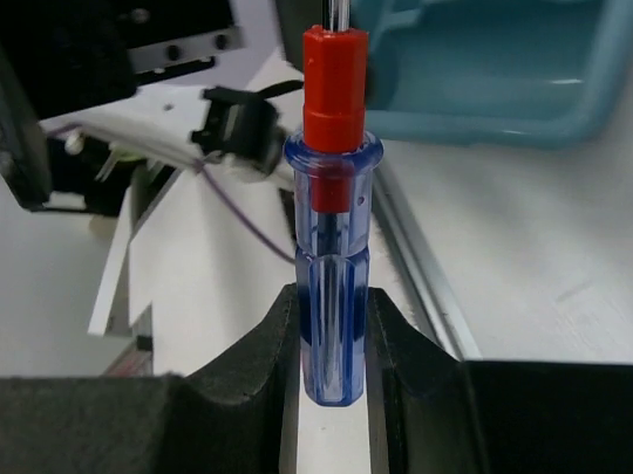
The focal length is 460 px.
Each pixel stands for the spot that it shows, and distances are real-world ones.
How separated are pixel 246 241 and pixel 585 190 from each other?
453 mm

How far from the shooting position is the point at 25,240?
2169 mm

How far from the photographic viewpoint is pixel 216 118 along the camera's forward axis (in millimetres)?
450

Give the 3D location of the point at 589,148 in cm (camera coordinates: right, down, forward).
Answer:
(20.7, -6.8, 33.7)

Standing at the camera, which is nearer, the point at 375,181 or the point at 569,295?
the point at 569,295

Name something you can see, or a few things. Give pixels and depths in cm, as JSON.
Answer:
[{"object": "handle", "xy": [333, 292], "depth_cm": 12.6}]

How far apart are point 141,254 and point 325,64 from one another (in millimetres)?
972

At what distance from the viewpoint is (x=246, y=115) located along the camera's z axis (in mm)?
453

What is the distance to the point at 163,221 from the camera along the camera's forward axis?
0.941 meters

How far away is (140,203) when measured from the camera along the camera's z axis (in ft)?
3.630

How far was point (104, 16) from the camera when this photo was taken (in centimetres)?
16.6

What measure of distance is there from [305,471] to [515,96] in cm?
40.8

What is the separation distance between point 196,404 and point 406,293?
1.324 ft

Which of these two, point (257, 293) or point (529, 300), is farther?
point (257, 293)

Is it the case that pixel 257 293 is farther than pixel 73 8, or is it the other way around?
pixel 257 293

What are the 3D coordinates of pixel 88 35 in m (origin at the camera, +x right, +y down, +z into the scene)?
(-0.082, -0.073, 0.166)

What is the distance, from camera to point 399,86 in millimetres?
497

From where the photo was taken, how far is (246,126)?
453mm
